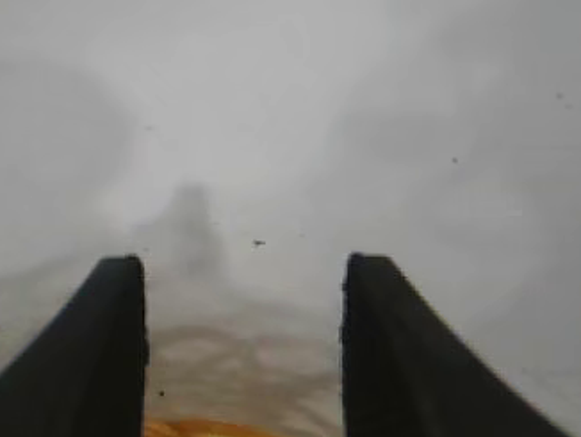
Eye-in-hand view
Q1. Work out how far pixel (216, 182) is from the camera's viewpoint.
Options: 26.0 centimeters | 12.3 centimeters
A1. 26.0 centimeters

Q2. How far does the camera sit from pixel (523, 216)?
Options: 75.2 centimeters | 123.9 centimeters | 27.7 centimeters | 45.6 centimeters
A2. 27.7 centimeters

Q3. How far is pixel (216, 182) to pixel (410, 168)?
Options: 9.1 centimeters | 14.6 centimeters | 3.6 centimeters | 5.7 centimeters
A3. 5.7 centimeters

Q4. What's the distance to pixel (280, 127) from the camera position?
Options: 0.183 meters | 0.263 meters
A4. 0.263 meters

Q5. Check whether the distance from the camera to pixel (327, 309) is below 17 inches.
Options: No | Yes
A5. Yes

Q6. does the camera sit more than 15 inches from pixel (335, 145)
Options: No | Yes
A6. No

